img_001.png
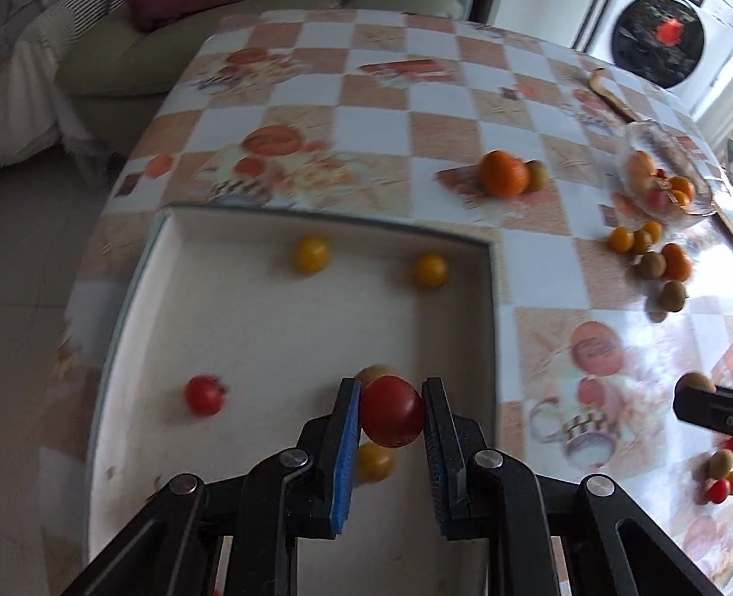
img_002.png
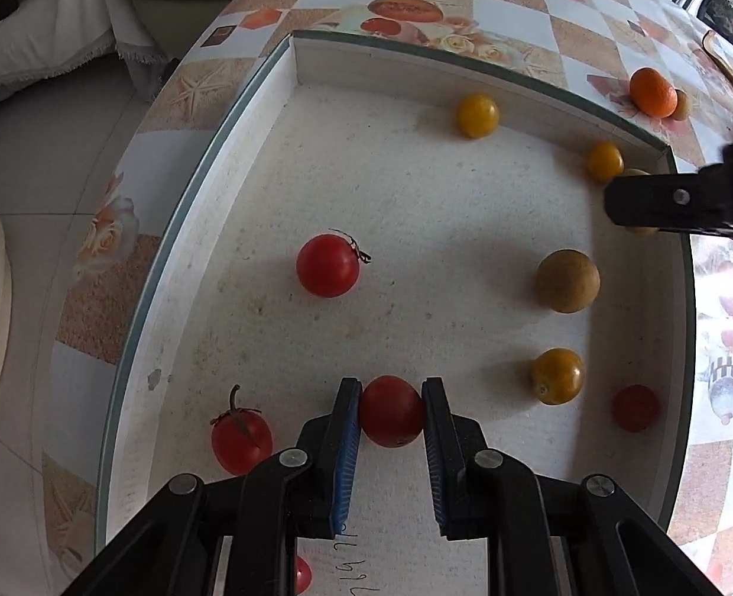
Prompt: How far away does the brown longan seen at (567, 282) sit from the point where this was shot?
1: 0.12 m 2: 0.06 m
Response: 1

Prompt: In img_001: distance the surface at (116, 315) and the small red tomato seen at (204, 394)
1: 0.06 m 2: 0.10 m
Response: 2

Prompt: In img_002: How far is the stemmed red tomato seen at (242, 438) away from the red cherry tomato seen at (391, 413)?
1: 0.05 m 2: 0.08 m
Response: 1

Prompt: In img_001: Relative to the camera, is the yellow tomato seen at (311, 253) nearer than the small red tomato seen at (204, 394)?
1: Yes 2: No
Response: 2

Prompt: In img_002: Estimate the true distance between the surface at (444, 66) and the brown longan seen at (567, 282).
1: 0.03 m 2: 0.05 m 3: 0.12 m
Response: 3

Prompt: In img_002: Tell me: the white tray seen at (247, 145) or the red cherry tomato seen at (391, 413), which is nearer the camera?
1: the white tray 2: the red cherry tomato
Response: 2

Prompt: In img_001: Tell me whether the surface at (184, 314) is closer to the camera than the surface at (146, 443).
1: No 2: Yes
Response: 1

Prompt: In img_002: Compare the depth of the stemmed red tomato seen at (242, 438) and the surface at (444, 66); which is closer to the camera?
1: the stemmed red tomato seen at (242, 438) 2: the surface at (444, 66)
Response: 1

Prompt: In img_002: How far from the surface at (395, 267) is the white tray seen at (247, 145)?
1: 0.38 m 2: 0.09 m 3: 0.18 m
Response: 2

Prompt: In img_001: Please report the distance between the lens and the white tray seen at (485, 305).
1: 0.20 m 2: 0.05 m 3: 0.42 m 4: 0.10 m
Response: 1

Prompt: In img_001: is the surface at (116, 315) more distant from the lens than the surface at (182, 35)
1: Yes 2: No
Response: 2

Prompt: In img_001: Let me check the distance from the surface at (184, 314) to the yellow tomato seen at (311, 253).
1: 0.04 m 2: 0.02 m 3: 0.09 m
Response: 3

